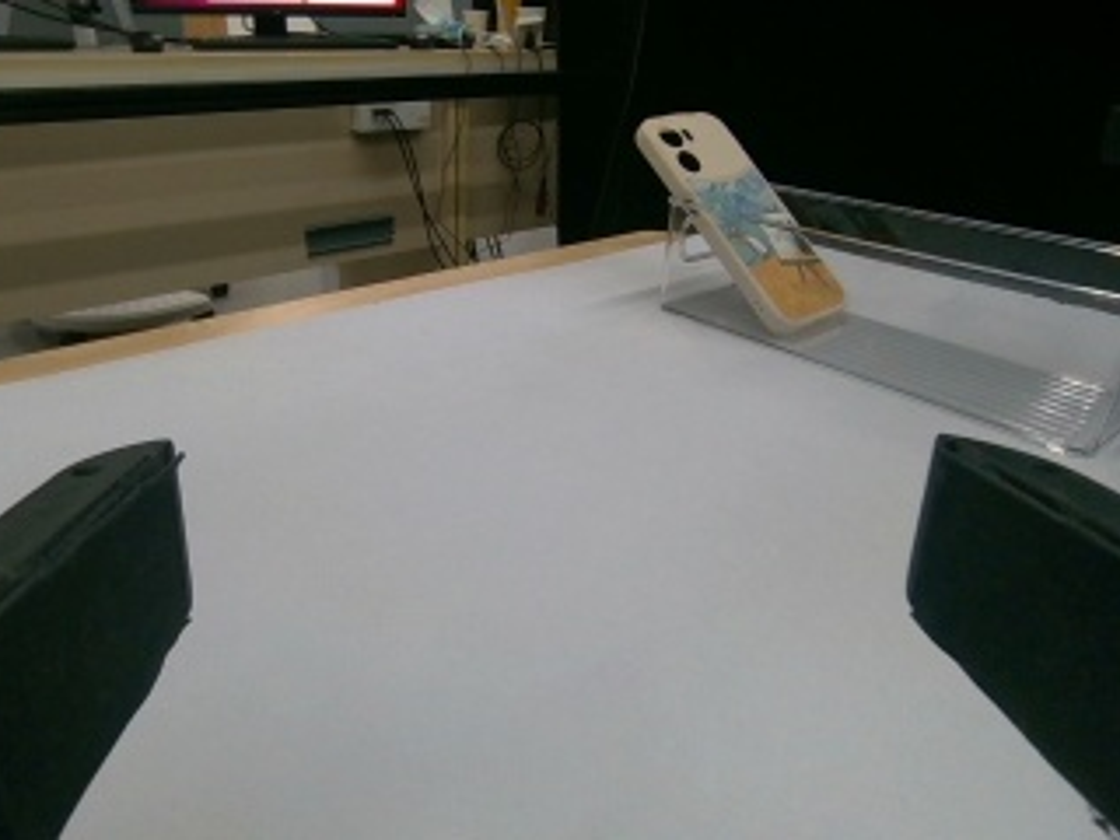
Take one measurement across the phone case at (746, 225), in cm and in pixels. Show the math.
True size ≈ 16.9 cm
Endpoints: (669, 116), (817, 325)
Apparent size = √((817 − 669)² + (325 − 116)²) = 256 px
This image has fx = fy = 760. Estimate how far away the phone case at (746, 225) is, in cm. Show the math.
Depth = focal length × true size / apparent size = 760 × 16.9 / 256 = 50.2 cm
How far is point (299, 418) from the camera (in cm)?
36.7
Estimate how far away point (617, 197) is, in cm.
151.5
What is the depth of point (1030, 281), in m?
0.357
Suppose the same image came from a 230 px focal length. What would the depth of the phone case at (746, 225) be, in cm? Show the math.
Depth = focal length × true size / apparent size = 230 × 16.9 / 256 = 15.2 cm
